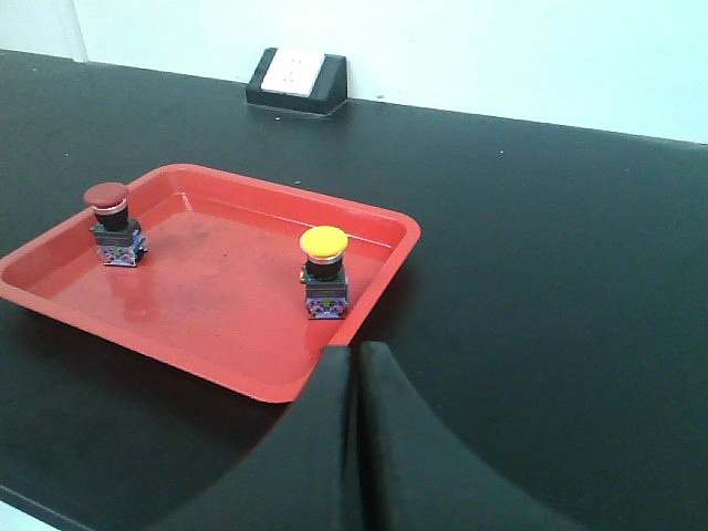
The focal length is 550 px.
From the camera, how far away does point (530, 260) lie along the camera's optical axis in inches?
21.56

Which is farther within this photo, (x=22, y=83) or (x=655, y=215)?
(x=22, y=83)

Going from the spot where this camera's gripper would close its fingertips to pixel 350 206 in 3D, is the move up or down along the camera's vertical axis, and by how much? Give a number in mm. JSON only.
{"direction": "up", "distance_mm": 74}

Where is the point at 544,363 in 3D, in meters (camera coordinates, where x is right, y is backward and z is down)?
(0.152, -0.437, 0.092)

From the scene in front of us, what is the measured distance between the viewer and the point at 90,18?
3.478 ft

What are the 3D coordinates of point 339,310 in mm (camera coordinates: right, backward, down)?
(-12, -469, 54)

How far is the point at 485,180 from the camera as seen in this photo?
688 millimetres

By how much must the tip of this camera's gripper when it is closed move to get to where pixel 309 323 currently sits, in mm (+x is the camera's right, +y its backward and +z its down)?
(-38, -350, 35)

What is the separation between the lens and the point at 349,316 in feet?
1.421

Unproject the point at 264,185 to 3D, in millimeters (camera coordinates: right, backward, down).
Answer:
(-98, -613, -70)

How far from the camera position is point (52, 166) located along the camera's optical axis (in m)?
0.730

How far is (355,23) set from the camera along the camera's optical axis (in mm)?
865

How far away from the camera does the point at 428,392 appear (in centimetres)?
41.3

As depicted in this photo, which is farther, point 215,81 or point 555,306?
point 215,81

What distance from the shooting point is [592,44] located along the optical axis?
29.72 inches

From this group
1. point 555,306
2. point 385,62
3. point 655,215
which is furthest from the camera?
point 385,62

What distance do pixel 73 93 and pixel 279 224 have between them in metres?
0.590

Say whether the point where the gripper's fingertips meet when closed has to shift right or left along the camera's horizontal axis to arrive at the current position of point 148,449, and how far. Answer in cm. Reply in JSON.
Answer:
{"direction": "left", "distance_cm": 13.8}

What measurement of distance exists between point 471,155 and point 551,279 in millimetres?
274

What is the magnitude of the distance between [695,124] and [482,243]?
1.374ft

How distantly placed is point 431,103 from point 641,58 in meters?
0.298

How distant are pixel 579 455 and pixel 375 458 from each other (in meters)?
0.333

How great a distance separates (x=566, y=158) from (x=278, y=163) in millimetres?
385

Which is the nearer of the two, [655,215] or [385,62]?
[655,215]

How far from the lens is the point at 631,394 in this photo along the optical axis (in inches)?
16.20

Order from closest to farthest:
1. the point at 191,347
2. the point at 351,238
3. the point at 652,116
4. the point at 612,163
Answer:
the point at 191,347, the point at 351,238, the point at 612,163, the point at 652,116

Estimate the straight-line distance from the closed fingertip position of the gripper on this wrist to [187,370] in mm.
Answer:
300
